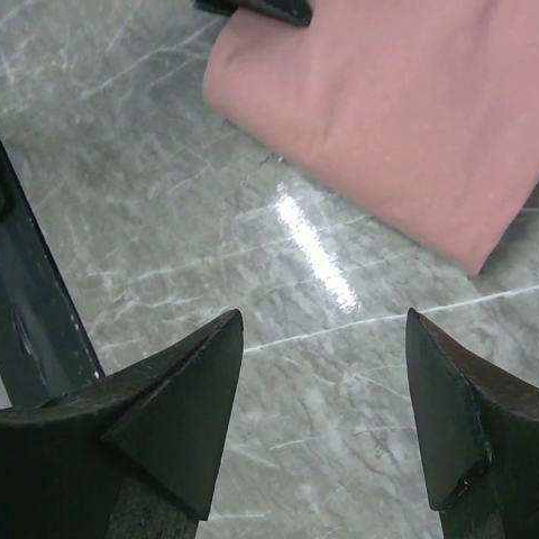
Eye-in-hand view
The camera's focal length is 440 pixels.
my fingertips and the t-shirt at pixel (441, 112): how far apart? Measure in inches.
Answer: 7.6 in
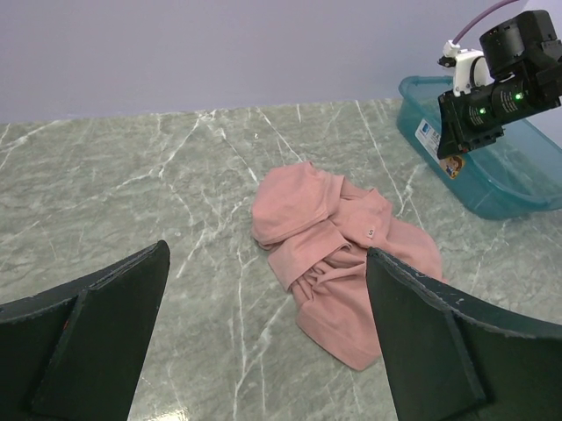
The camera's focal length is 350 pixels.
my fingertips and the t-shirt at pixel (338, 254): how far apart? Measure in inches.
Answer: 11.1 in
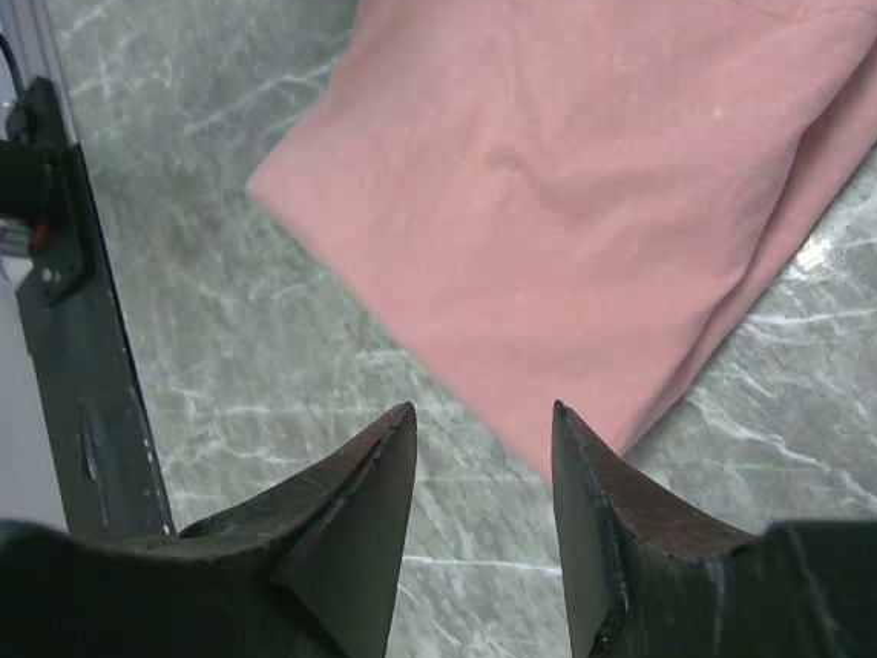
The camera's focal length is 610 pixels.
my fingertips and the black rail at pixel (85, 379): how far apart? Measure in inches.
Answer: 17.5 in
